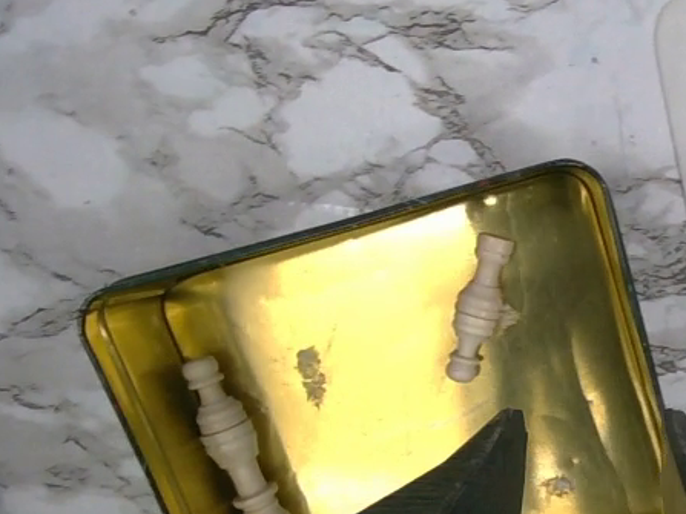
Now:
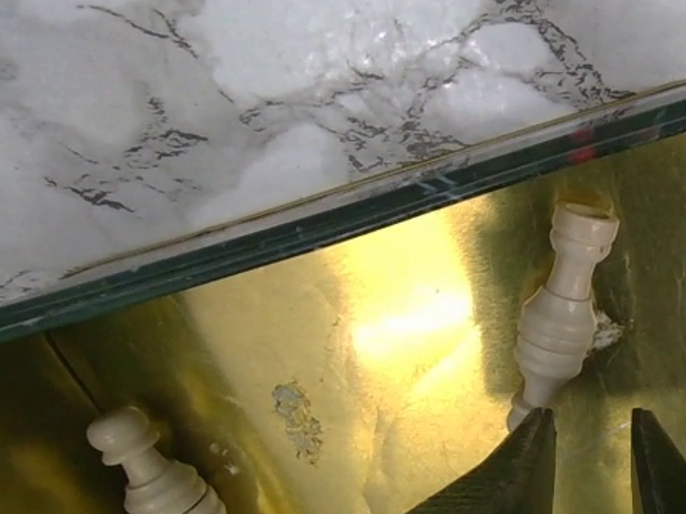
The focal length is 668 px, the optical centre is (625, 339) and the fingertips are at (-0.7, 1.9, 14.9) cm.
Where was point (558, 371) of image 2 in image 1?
[482, 331]
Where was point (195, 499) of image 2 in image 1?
[240, 419]
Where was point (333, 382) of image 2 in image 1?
[337, 347]
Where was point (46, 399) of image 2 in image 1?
[157, 347]
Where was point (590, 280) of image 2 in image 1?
[499, 276]
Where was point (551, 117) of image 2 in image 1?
[472, 180]
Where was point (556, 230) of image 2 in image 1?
[478, 247]
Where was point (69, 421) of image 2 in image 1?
[169, 363]
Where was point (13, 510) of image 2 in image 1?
[132, 413]
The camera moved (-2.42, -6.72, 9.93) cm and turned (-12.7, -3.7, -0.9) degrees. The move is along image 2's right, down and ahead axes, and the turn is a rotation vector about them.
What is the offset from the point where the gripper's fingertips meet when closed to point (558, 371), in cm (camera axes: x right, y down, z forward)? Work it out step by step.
In image 1: (482, 331)
Lens distortion: small
With the camera's turn undone = (482, 331) rotated by (12.7, 3.7, 0.9) degrees = (525, 179)
Disparity in y = 179 - 371 = -192 px
Pixels from centre = 179 - 339 = -160 px
Depth = (focal length * move down - pixels from centre * move ahead) / disparity = (668 * (-6.72) - (-160) * 9.93) / (-192) = (-4488.96 - (-1588.8)) / (-192) = -2900.16 / (-192) = 15.1 cm
Right of the camera = (x - centre x) * depth / focal length = (558 - 625) * 15.1 / 668 = -1.5 cm
Down from the camera = (y - centre y) * depth / focal length = (371 - 339) * 15.1 / 668 = 0.7 cm
Offset = (right, down, depth) - fingertips = (-1.5, 0.7, 15.1) - (-0.7, 1.9, 14.9) = (-0.8, -1.2, 0.2) cm
Between the fingers? maybe
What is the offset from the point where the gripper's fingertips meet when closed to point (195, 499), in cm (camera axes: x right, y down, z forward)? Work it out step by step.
In image 1: (240, 419)
Lens distortion: small
With the camera's turn undone = (240, 419) rotated by (12.7, 3.7, 0.9) degrees = (296, 265)
Disparity in y = 265 - 499 = -234 px
Pixels from centre = 265 - 339 = -74 px
Depth = (focal length * move down - pixels from centre * move ahead) / disparity = (668 * (-6.72) - (-74) * 9.93) / (-234) = (-4488.96 - (-734.82)) / (-234) = -3754.14 / (-234) = 16.0 cm
Right of the camera = (x - centre x) * depth / focal length = (195 - 625) * 16.0 / 668 = -10.3 cm
Down from the camera = (y - centre y) * depth / focal length = (499 - 339) * 16.0 / 668 = 3.8 cm
Offset = (right, down, depth) - fingertips = (-10.3, 3.8, 16.0) - (-0.7, 1.9, 14.9) = (-9.6, 1.9, 1.1) cm
Between the fingers? no
